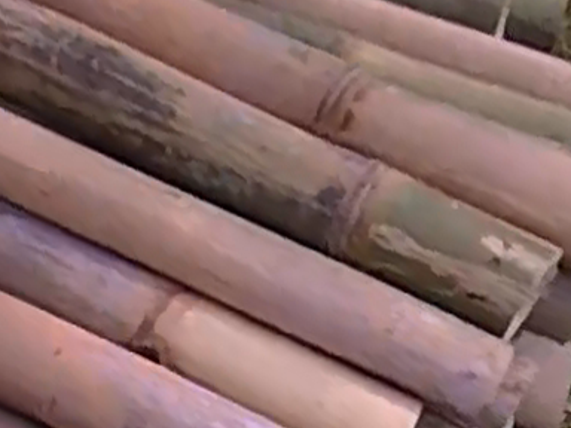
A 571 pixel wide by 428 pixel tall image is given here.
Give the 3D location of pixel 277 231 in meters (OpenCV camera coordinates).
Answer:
(-0.005, 0.010, 0.674)

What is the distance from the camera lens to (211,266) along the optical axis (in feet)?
2.14

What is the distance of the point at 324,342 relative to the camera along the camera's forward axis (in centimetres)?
64.9

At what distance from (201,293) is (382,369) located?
0.12 metres

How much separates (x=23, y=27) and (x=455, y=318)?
340 millimetres

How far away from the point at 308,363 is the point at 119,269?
130mm

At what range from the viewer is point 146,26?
0.76m

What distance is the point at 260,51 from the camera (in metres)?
0.76

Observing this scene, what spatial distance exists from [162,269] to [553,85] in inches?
16.20

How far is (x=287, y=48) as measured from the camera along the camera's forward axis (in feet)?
2.43

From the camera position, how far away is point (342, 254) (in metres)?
0.68

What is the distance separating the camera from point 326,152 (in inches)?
26.65

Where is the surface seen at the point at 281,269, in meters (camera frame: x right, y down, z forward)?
(-0.003, 0.032, 0.635)

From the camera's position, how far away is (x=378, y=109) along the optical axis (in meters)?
0.70

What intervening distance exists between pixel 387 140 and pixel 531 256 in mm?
116

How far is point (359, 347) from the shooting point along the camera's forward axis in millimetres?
642

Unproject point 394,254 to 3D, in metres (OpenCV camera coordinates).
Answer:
(0.062, 0.024, 0.651)
